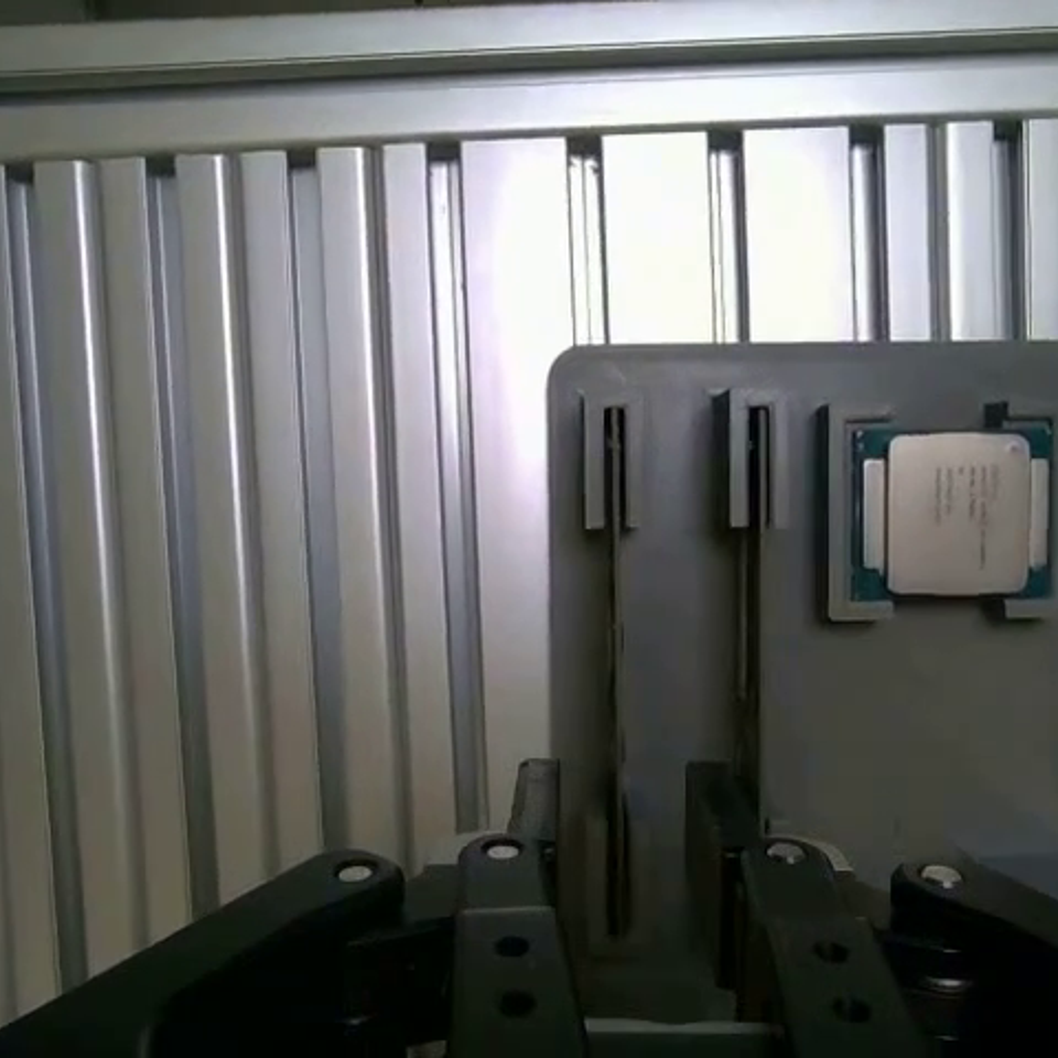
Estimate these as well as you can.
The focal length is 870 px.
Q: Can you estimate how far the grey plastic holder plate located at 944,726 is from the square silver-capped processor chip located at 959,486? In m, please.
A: Around 0.068m
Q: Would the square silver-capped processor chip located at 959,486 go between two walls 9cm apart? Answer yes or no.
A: Yes
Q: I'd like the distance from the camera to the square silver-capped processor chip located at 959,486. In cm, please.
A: Around 22.4cm
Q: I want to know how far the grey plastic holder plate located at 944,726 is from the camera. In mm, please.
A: Around 240mm
